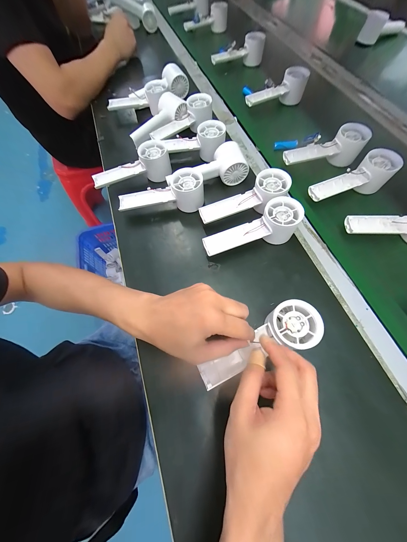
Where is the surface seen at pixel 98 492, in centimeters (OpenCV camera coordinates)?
(-15.8, 33.4, 29.4)

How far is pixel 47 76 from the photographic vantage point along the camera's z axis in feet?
1.51

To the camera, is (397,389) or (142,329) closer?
(142,329)

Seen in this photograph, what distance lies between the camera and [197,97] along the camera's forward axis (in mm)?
439

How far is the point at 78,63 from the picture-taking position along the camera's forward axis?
1.676 ft

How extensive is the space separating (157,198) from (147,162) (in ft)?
0.24

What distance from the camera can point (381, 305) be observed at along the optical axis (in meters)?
0.31

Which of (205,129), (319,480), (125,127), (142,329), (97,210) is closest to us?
(142,329)

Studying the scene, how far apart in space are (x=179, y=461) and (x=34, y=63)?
2.663ft

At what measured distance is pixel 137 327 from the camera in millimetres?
208

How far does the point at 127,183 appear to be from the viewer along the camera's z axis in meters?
0.41

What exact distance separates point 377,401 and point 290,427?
183mm

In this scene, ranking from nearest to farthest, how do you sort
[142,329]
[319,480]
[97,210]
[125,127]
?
[142,329]
[319,480]
[125,127]
[97,210]

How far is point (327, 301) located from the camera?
29.7 cm

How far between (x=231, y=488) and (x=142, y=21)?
120.0cm

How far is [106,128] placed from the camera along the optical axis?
1.779ft

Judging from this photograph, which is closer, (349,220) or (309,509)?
(309,509)

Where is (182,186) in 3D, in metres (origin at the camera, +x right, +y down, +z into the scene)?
(-0.037, -0.149, 0.343)

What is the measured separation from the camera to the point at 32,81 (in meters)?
0.48

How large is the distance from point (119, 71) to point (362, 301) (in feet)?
2.82

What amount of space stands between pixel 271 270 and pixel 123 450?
39.3 cm

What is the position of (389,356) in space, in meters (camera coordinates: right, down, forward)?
(0.251, 0.115, 0.263)

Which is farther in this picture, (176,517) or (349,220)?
(349,220)
